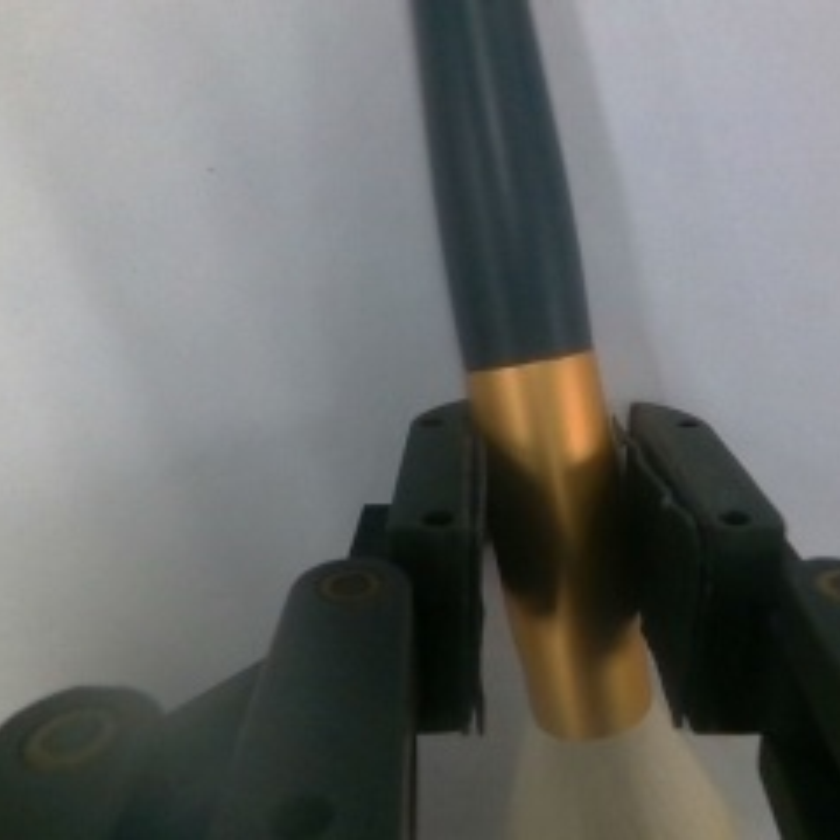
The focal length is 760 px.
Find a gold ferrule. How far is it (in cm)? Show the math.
Position in the image: (540, 411)
Edge pixels: (533, 365), (593, 735)
Size in pixels = √((593 − 533)² + (735 − 365)²) = 375 px
Real size ≈ 4.5 cm
Distance = focal length × real size ÷ size in pixels = 760 × 4.5 ÷ 375 = 9.1 cm
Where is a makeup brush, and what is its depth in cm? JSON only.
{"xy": [614, 778], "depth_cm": 11.7}
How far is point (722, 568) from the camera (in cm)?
7.0
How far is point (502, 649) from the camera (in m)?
0.11
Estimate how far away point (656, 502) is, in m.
0.08
